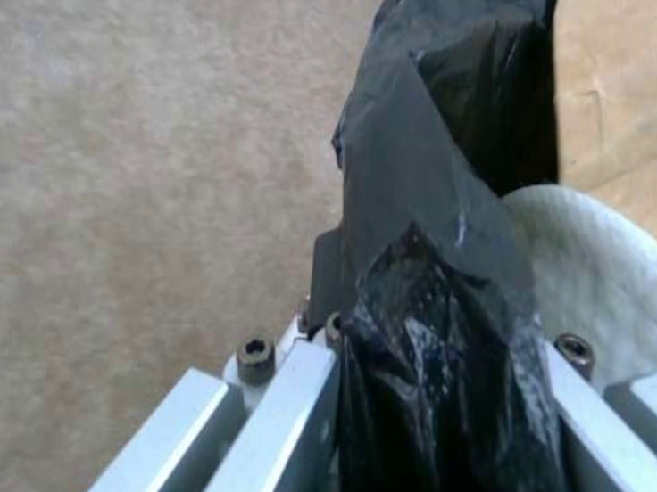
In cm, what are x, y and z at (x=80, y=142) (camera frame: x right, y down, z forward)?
(-25.5, -8.1, 44.9)

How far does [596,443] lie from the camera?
69 mm

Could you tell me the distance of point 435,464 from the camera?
80mm

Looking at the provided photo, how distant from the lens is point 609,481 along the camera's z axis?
65 millimetres

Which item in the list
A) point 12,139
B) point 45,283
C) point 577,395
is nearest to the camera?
point 577,395

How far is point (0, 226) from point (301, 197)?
28.6cm

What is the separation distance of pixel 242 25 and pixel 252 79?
71 millimetres

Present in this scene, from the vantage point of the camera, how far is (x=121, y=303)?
0.404 metres

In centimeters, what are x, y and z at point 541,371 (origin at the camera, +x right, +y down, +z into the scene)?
(3.7, 1.6, 7.4)

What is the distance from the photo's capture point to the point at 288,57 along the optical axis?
56.6 centimetres

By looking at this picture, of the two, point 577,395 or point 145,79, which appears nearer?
point 577,395

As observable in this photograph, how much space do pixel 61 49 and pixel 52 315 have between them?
23.8 centimetres

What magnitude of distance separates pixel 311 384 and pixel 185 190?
0.412 metres

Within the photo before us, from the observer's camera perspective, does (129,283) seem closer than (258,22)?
Yes

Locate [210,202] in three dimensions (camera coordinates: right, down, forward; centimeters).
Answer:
(-12.6, -3.5, 46.4)

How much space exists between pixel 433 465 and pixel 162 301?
1.240 ft

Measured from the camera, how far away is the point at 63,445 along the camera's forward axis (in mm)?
354

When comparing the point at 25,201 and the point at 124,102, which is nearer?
the point at 25,201

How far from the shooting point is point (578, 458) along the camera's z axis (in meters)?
0.071

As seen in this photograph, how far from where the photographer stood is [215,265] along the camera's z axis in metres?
0.441

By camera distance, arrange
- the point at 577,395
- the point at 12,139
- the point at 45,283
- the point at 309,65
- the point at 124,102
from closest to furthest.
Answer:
the point at 577,395 < the point at 45,283 < the point at 12,139 < the point at 124,102 < the point at 309,65

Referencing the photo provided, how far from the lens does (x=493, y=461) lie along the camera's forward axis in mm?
75

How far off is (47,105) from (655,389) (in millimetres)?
532
